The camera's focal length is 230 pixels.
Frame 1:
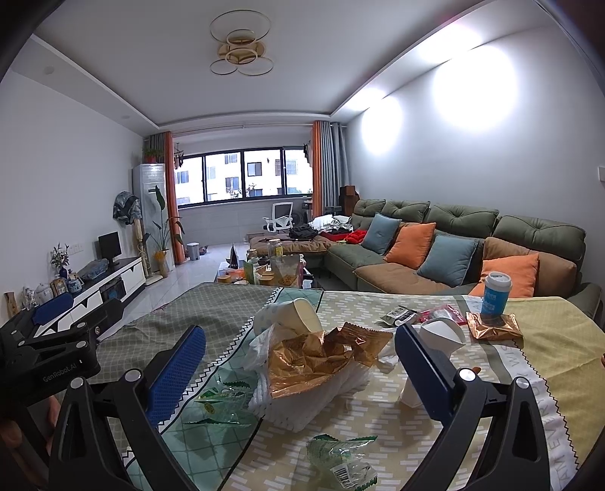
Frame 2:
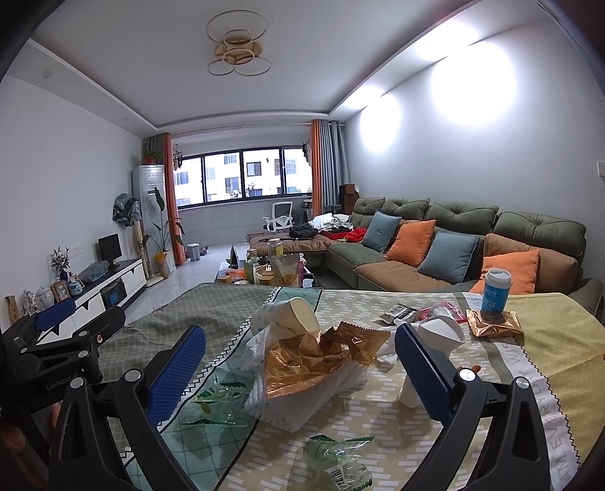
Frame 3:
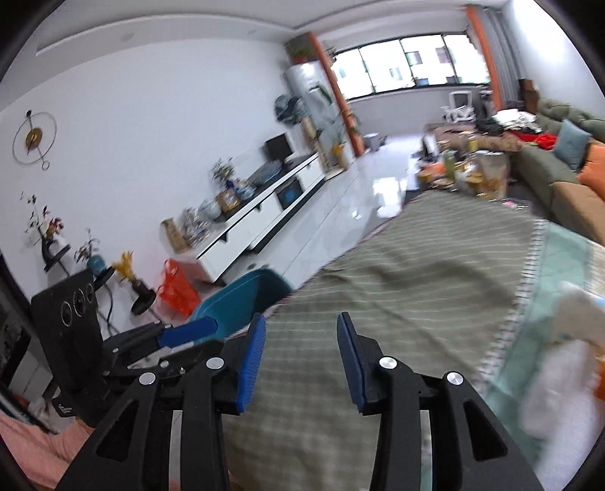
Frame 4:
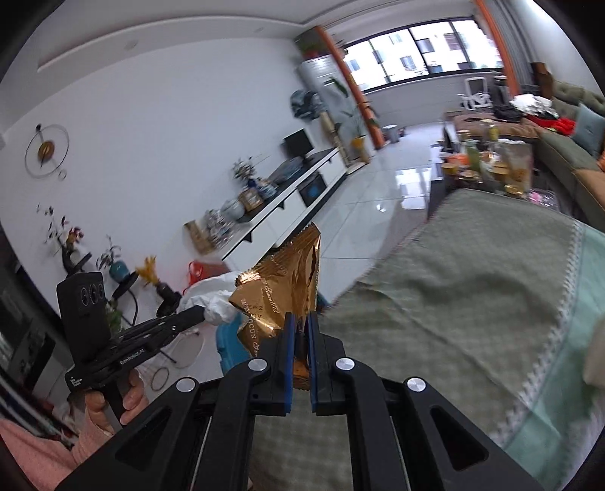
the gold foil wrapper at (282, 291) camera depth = 0.5 ft.
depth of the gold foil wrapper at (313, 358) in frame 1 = 0.7 ft.
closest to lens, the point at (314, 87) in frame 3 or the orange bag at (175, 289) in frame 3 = The orange bag at (175, 289) in frame 3.
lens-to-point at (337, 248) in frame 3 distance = 5.2 ft.
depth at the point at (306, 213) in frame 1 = 14.8 ft.
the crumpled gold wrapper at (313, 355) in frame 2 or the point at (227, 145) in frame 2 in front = The crumpled gold wrapper at (313, 355) in frame 2.
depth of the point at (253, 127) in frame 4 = 6.6 ft.
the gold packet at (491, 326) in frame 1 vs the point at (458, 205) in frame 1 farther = The point at (458, 205) in frame 1.
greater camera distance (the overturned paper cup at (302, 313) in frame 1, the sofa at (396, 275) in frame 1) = The sofa.
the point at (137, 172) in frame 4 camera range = 4.1 ft.
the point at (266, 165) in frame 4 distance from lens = 7.1 ft.
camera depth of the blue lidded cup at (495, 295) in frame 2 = 0.9 ft.
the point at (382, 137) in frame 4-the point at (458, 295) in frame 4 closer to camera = The point at (458, 295) in frame 4.
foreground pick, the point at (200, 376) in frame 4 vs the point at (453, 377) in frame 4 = The point at (453, 377) in frame 4.
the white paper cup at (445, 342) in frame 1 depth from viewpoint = 0.6 ft.
